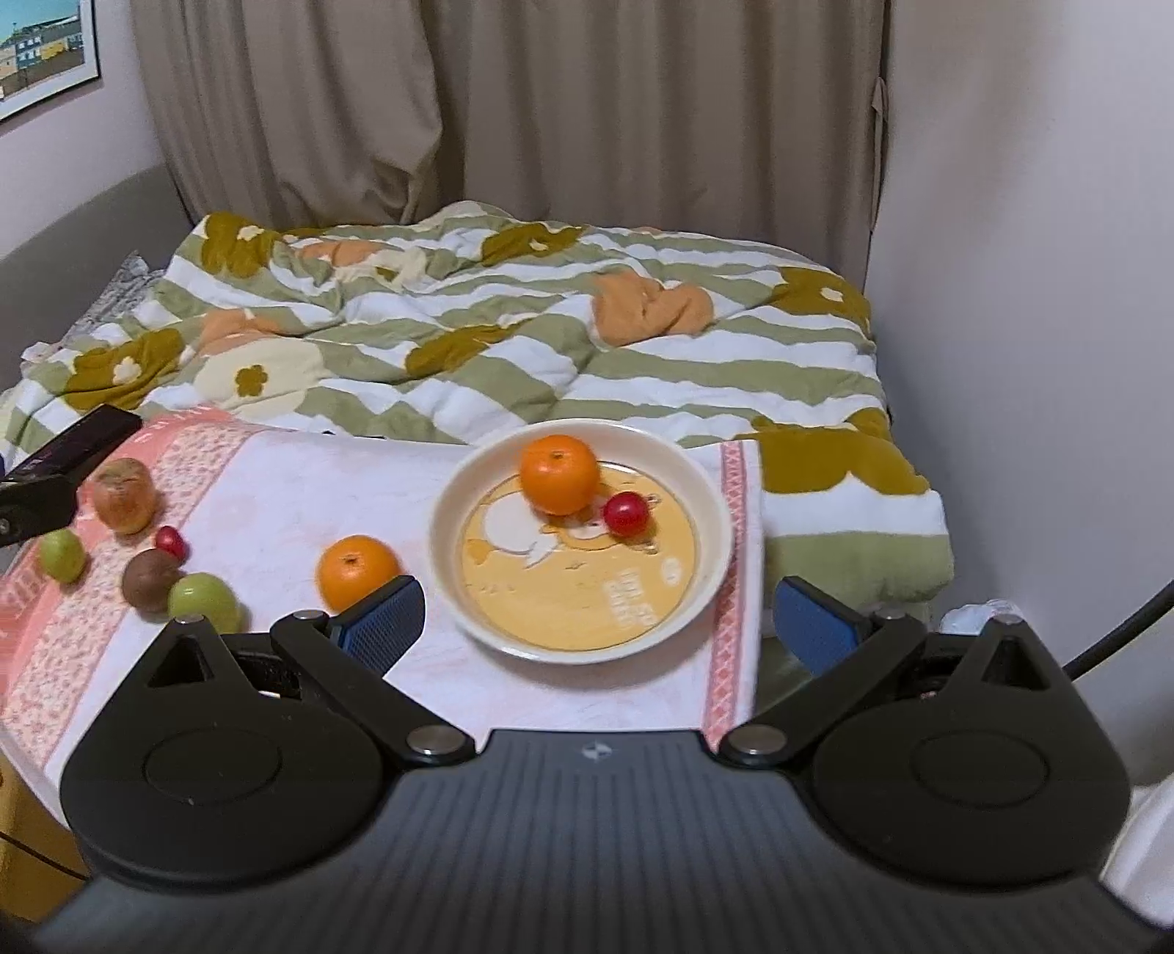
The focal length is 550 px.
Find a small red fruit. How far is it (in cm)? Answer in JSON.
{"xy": [626, 512], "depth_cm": 36.2}
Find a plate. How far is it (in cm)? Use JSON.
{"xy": [671, 526], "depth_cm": 37.8}
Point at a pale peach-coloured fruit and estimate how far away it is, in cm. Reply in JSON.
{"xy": [125, 496], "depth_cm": 35.0}
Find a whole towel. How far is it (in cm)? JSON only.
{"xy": [309, 500], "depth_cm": 41.0}
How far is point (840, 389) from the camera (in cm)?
76.8
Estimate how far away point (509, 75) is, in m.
1.133
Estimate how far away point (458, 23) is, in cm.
103.0
